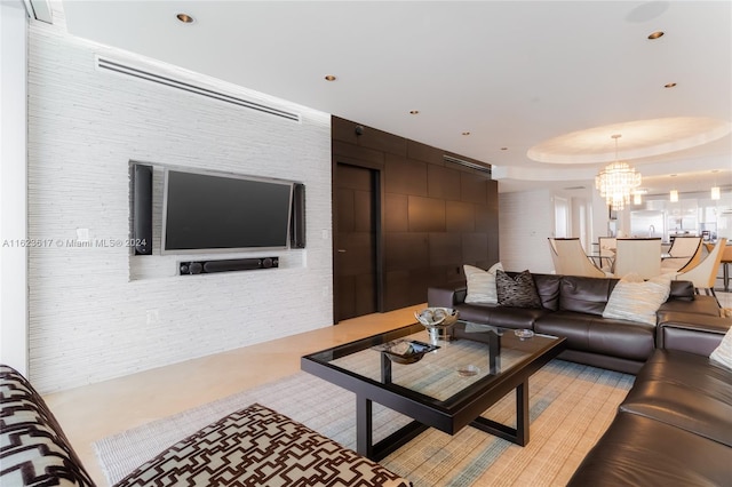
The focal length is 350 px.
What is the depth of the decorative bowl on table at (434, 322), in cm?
258.4
